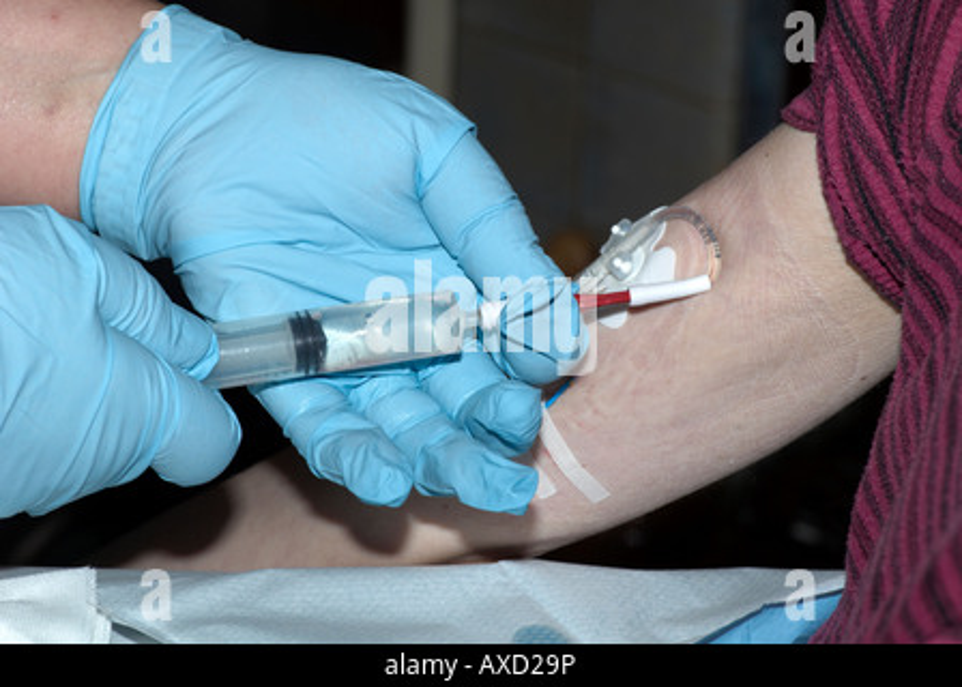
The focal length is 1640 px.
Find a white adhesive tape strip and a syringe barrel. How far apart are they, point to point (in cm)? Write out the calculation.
White adhesive tape strip: pixel (570, 462), depth ≈ 53.7 cm
Syringe barrel: pixel (338, 340), depth ≈ 47.9 cm
Offset across the image ≈ 8.2 cm
Depth offset = 53.7 - 47.9 = 5.8 cm
Total distance = √(offset across the image² + depth offset²) = √(8.2² + 5.8²) = 10.0 cm
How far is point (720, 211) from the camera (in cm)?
52.0
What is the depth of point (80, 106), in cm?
50.9
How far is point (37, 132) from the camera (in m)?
0.510
